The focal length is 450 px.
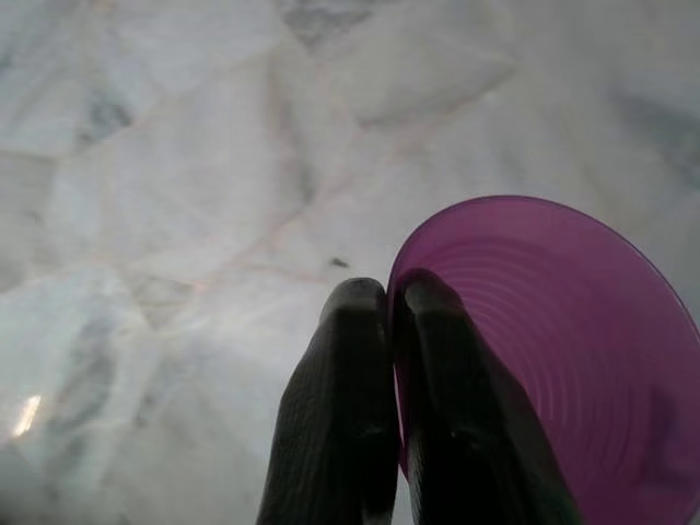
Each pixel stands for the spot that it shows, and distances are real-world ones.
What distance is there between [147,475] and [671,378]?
90.3cm

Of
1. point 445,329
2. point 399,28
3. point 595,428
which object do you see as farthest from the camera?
point 399,28

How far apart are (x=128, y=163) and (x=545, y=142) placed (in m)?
0.737

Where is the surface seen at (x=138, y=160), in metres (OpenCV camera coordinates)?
(-0.395, -0.187, 0.796)

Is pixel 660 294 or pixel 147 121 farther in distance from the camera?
pixel 147 121

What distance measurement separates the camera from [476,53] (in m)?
0.756

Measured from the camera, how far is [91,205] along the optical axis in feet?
2.644

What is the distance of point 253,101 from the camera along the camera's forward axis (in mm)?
772

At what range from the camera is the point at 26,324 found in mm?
827

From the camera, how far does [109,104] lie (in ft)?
2.630

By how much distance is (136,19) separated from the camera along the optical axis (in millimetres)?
800

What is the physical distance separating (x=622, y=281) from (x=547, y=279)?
2.0cm

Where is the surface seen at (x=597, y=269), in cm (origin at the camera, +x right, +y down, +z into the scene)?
(6.8, 0.2, 12.5)

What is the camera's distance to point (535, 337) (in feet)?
0.445

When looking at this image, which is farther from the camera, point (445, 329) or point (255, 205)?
point (255, 205)

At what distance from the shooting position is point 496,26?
763 millimetres

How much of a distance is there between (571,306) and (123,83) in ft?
2.945

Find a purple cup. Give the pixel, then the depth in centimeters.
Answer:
(546,339), 13.4 centimeters
